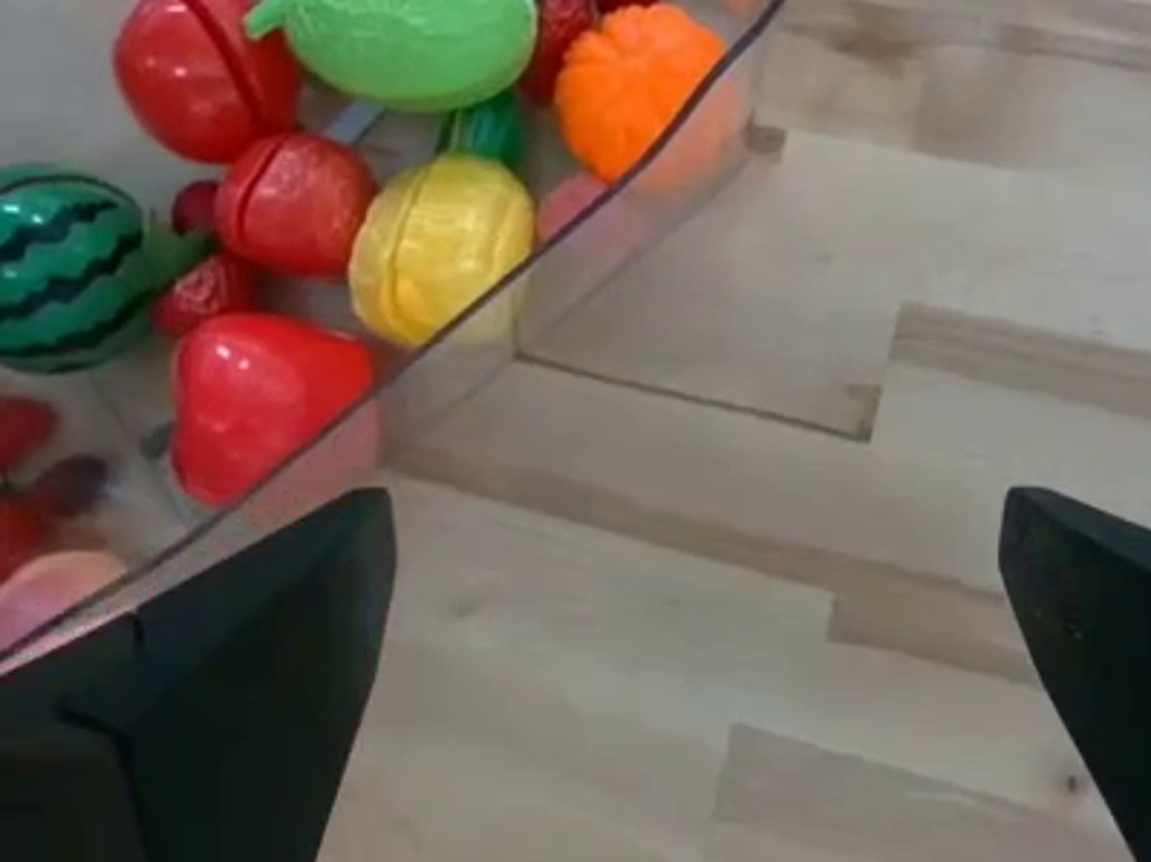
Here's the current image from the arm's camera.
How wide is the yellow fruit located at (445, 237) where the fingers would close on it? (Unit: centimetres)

5.7

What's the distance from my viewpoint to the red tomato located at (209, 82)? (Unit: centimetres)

26.8

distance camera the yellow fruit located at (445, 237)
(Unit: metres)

0.254

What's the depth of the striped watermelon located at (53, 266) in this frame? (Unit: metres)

0.262

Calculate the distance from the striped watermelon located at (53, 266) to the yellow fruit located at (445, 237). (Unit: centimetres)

11.3

